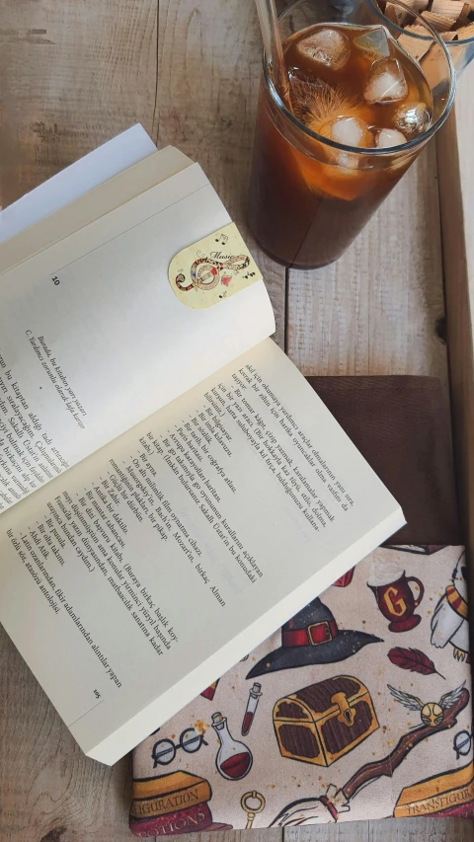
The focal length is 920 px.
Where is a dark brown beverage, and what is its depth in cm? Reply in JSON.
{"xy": [340, 114], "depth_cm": 42.4}
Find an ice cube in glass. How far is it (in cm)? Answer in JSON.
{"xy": [327, 48], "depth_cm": 43.1}
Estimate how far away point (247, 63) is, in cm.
53.0
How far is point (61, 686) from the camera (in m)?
0.42
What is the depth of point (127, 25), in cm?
52.5
